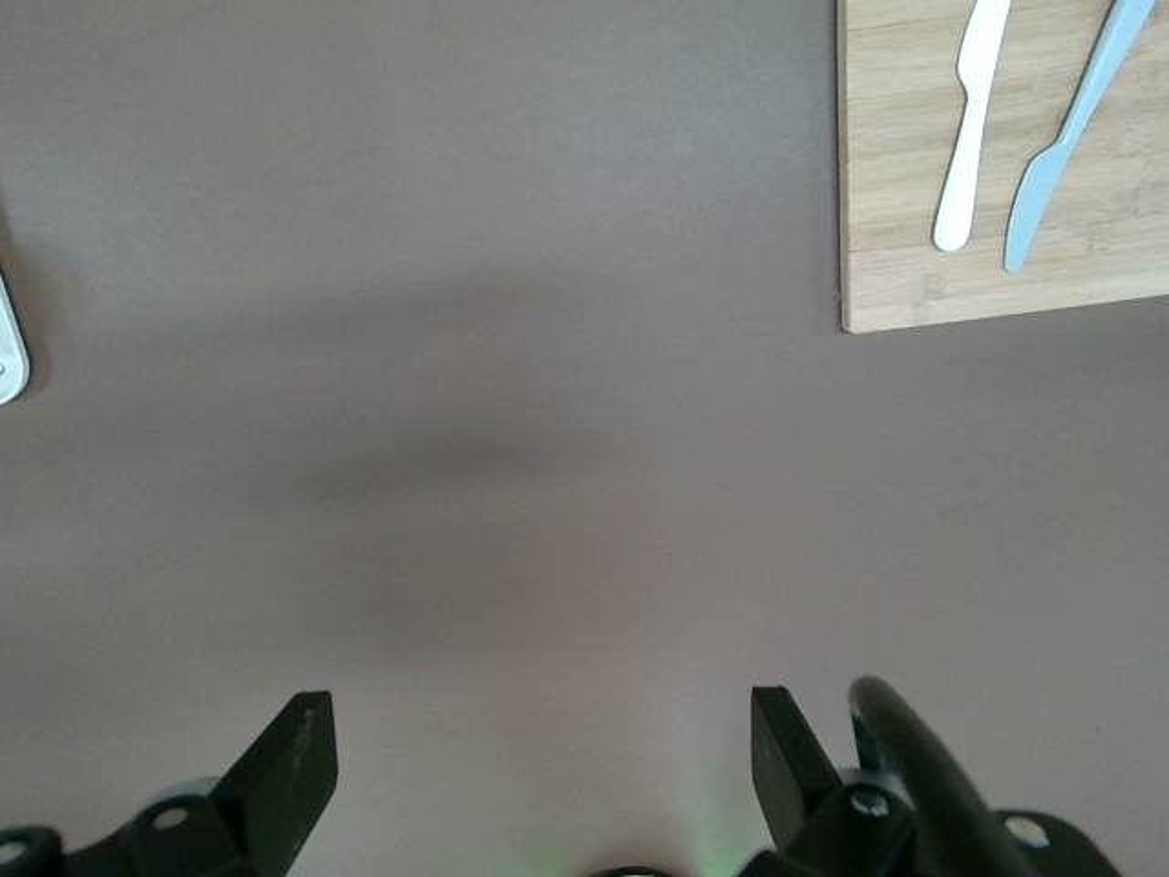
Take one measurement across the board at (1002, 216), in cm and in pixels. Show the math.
Physical size ≈ 16.5 cm
Edge pixels: (1002, 50), (1002, 315)
Size in pixels = 315 − 50 = 265 px
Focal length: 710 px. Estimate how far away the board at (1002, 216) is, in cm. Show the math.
Depth = focal length × physical size / size in pixels = 710 × 16.5 / 265 = 44.2 cm
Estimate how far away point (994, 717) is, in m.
0.60
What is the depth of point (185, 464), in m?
0.51
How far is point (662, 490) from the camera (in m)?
0.53
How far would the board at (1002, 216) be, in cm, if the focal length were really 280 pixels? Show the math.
Depth = focal length × physical size / size in pixels = 280 × 16.5 / 265 = 17.4 cm
